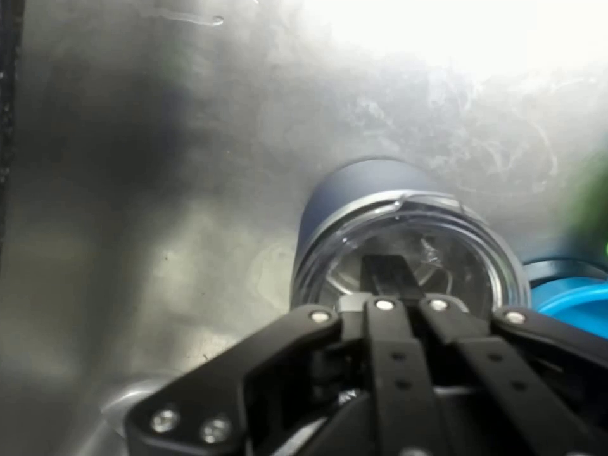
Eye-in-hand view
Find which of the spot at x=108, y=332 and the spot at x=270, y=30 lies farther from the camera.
The spot at x=108, y=332

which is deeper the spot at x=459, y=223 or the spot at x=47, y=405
The spot at x=47, y=405

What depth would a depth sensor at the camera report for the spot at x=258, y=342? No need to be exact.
109 millimeters

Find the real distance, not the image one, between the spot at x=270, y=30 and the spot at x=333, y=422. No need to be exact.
212 millimeters

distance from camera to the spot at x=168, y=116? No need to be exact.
261 millimeters

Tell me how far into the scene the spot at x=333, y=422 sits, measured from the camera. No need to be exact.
88 millimeters

